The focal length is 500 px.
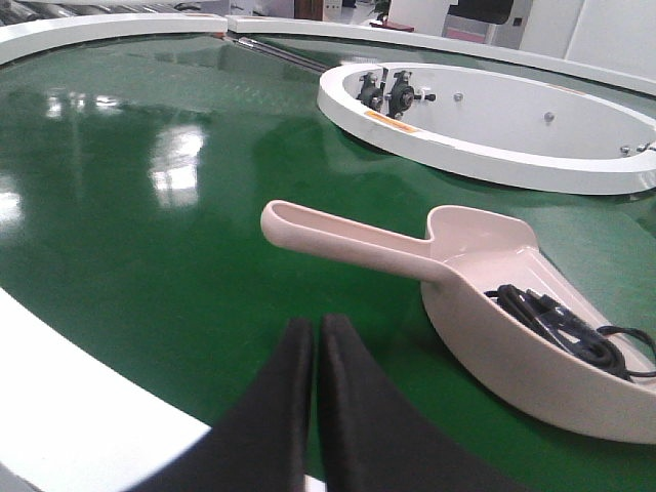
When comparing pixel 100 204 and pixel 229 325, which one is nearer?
pixel 229 325

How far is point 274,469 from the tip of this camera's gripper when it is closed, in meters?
0.06

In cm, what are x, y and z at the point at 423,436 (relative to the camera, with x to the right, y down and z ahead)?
(1.5, 2.9, 7.1)

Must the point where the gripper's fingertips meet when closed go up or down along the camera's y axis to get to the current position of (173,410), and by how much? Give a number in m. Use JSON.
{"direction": "down", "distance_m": 0.053}

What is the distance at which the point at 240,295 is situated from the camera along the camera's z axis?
364mm

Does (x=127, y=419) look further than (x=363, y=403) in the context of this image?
Yes

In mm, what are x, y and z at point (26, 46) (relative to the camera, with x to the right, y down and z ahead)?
(-473, -295, 839)

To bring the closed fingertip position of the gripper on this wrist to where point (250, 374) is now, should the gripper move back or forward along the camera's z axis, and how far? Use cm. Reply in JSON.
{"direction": "forward", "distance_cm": 17.9}

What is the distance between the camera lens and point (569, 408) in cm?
27.8

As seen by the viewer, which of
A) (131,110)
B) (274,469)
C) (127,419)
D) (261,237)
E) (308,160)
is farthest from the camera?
(131,110)

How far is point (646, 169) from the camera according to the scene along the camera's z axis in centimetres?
65.1

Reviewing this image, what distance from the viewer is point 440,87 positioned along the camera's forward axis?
3.683 feet

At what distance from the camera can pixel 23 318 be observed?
26.6 cm

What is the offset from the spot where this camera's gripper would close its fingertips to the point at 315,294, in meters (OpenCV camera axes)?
(0.001, 0.022, 0.258)

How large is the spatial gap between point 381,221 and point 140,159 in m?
0.27

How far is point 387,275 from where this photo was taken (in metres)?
0.41

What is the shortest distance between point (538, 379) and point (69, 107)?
633 millimetres

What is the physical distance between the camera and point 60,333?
1.006ft

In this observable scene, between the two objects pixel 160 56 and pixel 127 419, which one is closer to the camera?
pixel 127 419

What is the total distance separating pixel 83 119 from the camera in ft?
2.08

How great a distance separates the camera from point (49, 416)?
0.22 m

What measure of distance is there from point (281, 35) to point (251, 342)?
1301 mm

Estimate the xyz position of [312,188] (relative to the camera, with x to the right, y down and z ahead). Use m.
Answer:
(-0.002, -0.041, 0.553)

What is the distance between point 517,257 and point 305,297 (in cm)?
21.8

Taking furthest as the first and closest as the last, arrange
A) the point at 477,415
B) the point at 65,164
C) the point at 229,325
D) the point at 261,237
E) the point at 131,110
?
the point at 131,110 → the point at 65,164 → the point at 261,237 → the point at 229,325 → the point at 477,415

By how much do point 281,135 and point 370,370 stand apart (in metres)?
0.61

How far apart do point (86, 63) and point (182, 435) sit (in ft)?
2.72
